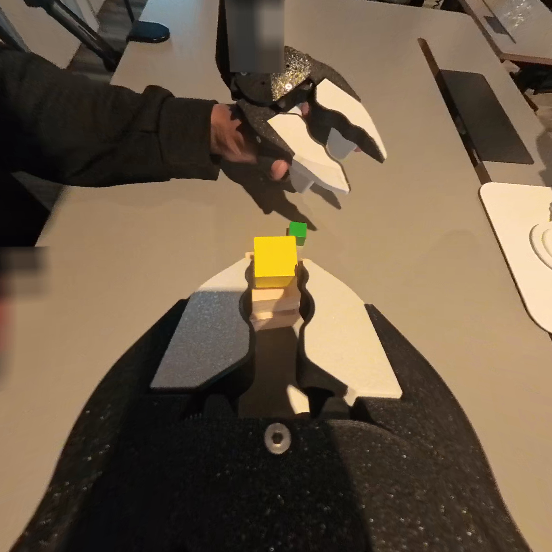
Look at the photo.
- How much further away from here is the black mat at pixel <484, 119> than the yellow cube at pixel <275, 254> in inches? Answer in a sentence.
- The black mat at pixel <484, 119> is farther from the camera than the yellow cube at pixel <275, 254> by 11.1 inches.
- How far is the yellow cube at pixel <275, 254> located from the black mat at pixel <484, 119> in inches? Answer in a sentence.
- The distance from the yellow cube at pixel <275, 254> to the black mat at pixel <484, 119> is 21.4 inches.
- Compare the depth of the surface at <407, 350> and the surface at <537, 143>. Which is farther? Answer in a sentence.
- Comparing how far the surface at <407, 350> and the surface at <537, 143> are from the camera, the farther is the surface at <537, 143>.
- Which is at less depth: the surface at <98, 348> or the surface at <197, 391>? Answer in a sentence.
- In the comparison between the surface at <98, 348> and the surface at <197, 391>, the closer to the camera is the surface at <197, 391>.
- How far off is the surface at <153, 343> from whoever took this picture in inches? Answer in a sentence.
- The distance from the camera to the surface at <153, 343> comes out to 2.9 inches.
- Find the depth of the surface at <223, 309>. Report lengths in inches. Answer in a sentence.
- The distance from the camera to the surface at <223, 309> comes out to 3.4 inches.
